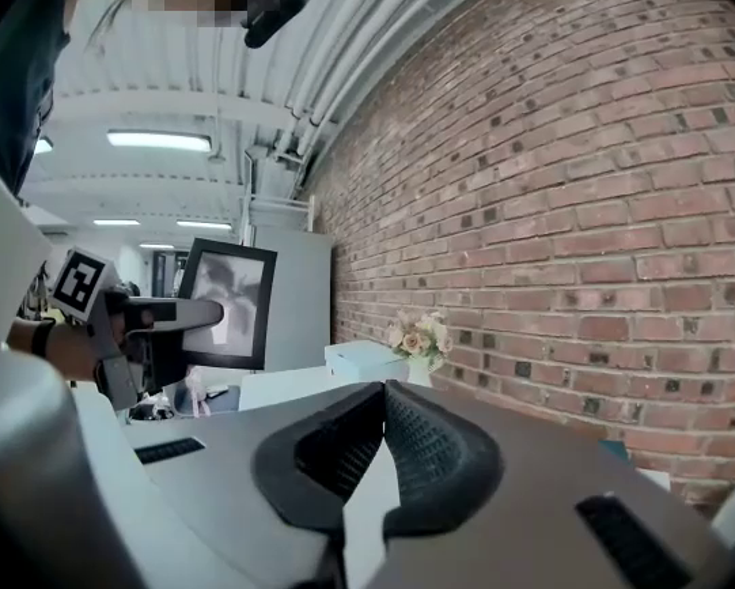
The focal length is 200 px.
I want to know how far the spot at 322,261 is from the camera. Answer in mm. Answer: Somewhere near 1402mm.
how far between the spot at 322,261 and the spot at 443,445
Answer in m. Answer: Roughly 1.408m in a straight line.
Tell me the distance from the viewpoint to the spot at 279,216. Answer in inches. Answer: I'd say 76.4in.
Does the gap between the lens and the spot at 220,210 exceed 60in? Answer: yes
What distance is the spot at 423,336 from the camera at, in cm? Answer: About 48.1cm from the camera.
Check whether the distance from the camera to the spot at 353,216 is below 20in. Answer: no
